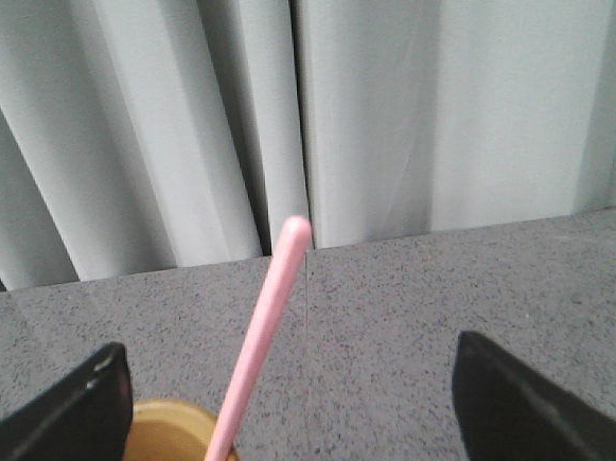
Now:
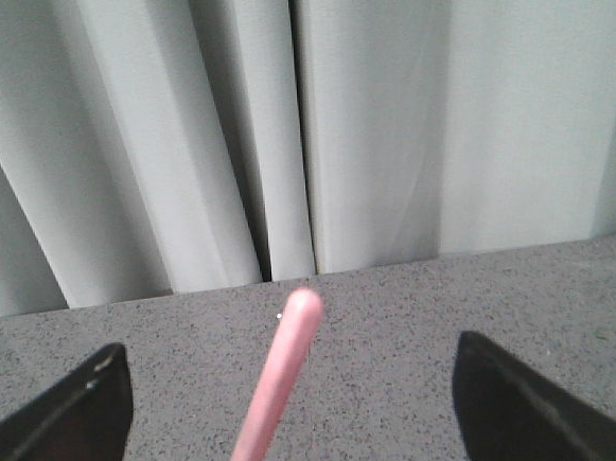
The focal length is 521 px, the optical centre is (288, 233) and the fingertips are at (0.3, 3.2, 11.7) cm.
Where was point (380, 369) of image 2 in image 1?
[371, 331]
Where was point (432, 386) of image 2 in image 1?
[418, 345]
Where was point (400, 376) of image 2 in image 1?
[389, 337]
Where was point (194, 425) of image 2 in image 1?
[200, 382]
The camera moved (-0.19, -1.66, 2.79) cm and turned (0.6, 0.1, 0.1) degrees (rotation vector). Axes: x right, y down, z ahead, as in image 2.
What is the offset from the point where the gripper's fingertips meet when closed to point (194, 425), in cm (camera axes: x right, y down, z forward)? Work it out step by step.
In image 1: (200, 382)
Lens distortion: small
With the camera's turn undone = (200, 382) rotated by (-0.6, -0.1, -0.1) degrees = (199, 388)
Disparity in y = 388 − 425 = -37 px
Pixels from centre = 388 − 233 = 155 px
Depth = (focal length × move down − pixels from centre × move ahead) ÷ disparity = (521 × (-1.66) − 155 × 2.79) ÷ (-37) = (-864.86 − 432.45) ÷ (-37) = -1297.31 ÷ (-37) = 35.1 cm
Right of the camera = (x − centre x) × depth ÷ focal length = (194 − 288) × 35.1 ÷ 521 = -6.3 cm
Down from the camera = (y − centre y) × depth ÷ focal length = (425 − 233) × 35.1 ÷ 521 = 12.9 cm
From the fingertips = (right, down, depth) − fingertips = (-6.3, 12.9, 35.1) − (0.3, 3.2, 11.7) = (-6.6, 9.7, 23.4) cm
Between the fingers? no
